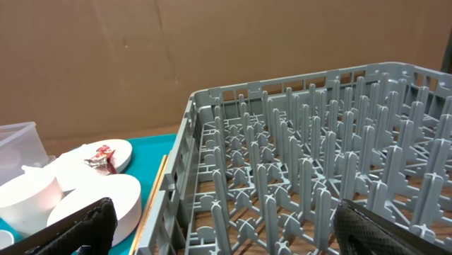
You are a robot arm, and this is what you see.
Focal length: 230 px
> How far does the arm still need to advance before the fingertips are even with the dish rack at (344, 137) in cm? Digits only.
27.4
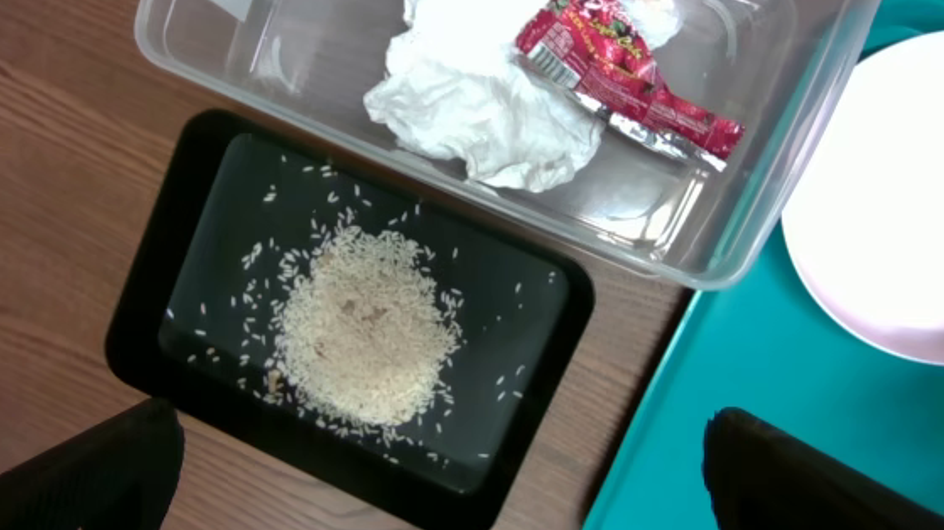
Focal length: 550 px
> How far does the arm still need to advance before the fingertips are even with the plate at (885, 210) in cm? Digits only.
22.8
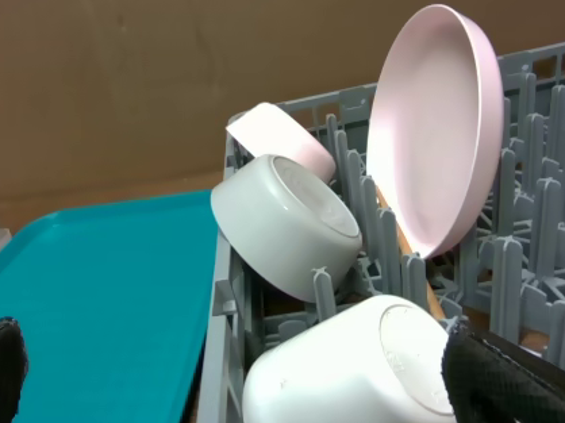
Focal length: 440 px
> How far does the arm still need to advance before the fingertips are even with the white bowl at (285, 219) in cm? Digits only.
16.6
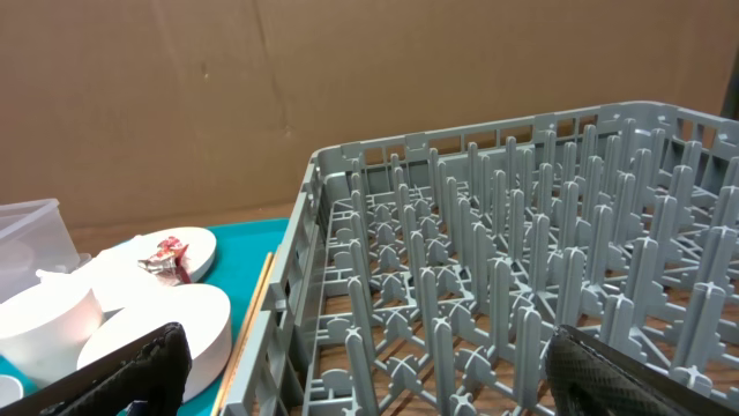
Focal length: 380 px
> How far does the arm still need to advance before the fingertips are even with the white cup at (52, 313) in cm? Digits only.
17.0
